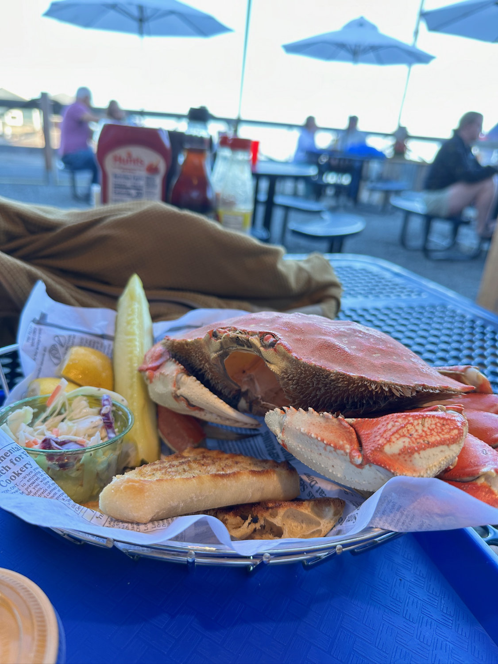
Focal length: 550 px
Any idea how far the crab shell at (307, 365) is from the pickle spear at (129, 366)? 12.0 cm
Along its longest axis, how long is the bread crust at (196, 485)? 9.2 cm
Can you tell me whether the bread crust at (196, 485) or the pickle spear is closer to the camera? the bread crust
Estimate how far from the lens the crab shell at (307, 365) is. 26.2 cm
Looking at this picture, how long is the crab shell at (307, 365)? 16.1 cm
